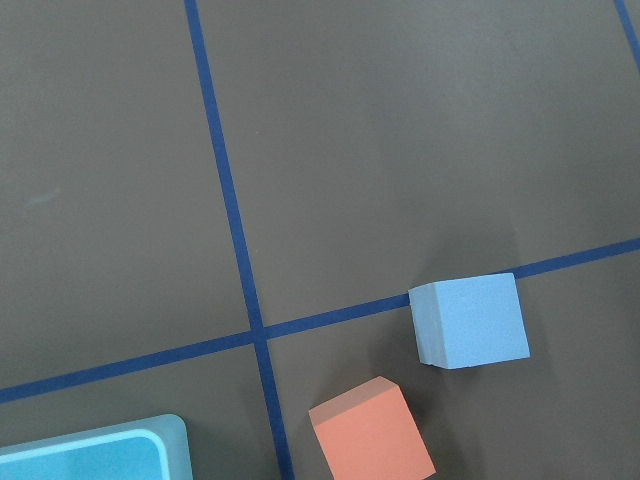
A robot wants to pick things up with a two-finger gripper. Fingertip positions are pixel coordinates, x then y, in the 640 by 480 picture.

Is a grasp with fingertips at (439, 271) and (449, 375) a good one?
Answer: Yes

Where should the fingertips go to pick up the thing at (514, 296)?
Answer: [[461, 263], [475, 377]]

